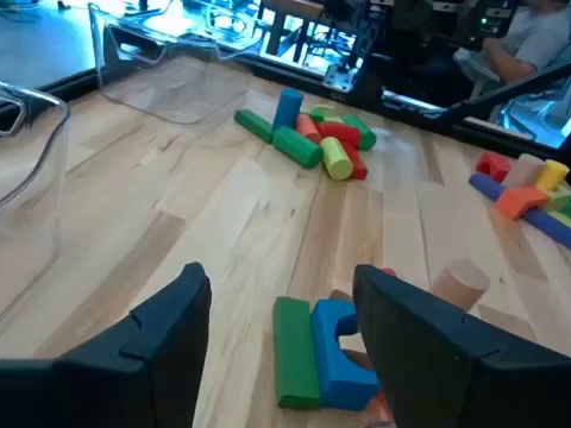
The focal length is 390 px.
**Question:** I need the approach-axis distance from the fingertips to the wooden cylinder at (460,284). Answer in mm. Reply in plain English.
**Answer:** About 135 mm, forward only.

**Question:** I need the approach-axis distance from the fingertips to the green bar at (296,381). Answer in mm. Reply in plain English.
**Answer:** About 85 mm, forward only.

**Question:** I need the approach-axis distance from the fingertips to the blue block at (350,385). Answer in mm. Reply in plain English.
**Answer:** About 77 mm, forward only.

**Question:** how much do we translate the arm in the plane at right angles to the fingers to target the wooden cylinder at (460,284)
Answer in mm. Reply in plain English.
**Answer:** Translate 137 mm to the right and 77 mm down.

**Question:** vertical offset of the green bar at (296,381) from the tool axis in the end effector's frame, in mm? Reply in plain English.
**Answer:** Roughly 113 mm down.

